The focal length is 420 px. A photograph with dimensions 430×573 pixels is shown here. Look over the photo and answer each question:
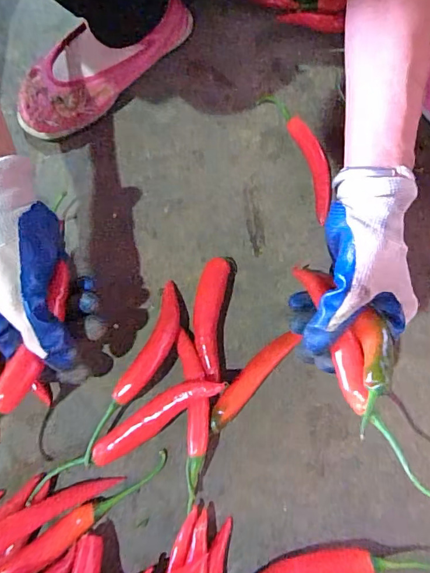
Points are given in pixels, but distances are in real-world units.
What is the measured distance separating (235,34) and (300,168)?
19.9 cm

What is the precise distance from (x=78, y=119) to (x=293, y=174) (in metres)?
0.23

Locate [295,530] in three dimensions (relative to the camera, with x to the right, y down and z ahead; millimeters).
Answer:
(64, 185, 325)

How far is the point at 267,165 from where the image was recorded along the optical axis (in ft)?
1.44

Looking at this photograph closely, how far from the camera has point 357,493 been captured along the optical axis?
0.33 meters

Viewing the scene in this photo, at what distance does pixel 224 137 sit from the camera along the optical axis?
452 mm

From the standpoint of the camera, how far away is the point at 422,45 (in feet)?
0.91

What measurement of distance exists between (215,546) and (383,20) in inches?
15.68

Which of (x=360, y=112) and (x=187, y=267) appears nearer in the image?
(x=360, y=112)

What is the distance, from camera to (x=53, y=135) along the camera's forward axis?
44.5 centimetres

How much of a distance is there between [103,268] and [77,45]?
0.24 metres

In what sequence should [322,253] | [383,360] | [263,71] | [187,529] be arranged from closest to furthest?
[383,360] < [187,529] < [322,253] < [263,71]

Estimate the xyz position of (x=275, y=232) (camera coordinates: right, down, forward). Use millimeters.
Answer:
(62, -54, 411)

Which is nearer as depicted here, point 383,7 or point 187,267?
point 383,7

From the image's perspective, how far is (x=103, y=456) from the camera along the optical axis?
340mm

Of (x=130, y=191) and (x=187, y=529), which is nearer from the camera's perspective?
(x=187, y=529)

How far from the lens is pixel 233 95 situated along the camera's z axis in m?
0.47

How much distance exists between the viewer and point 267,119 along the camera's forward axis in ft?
1.49

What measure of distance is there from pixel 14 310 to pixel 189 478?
178 mm

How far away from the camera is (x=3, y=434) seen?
1.178 ft

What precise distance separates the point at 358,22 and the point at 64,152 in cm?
30.9

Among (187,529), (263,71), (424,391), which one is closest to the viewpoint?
(187,529)

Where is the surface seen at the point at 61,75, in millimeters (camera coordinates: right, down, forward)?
(-155, -219, 441)
